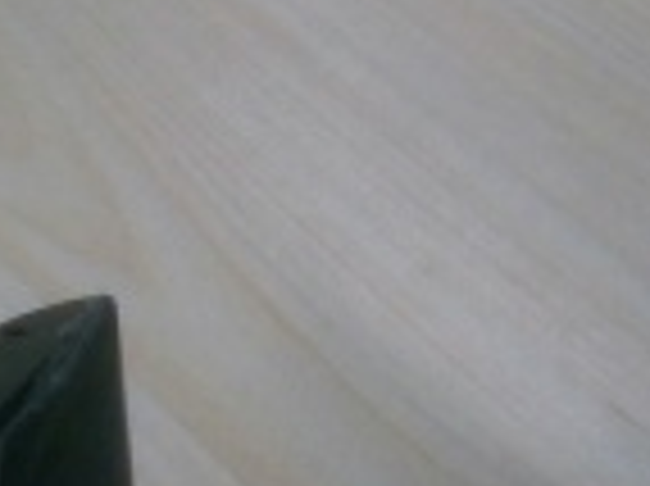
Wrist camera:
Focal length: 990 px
Please report how much more distance separates the camera from pixel (634, 302) than from pixel (2, 470). Measure in metres. No need to be exact.
0.06 metres
Compute the depth of pixel (147, 120) in camera coordinates. Measure in metres. No need to be exact.
0.17 metres
Compare the depth of pixel (356, 79) and pixel (356, 333). Which is farther?
Pixel (356, 79)
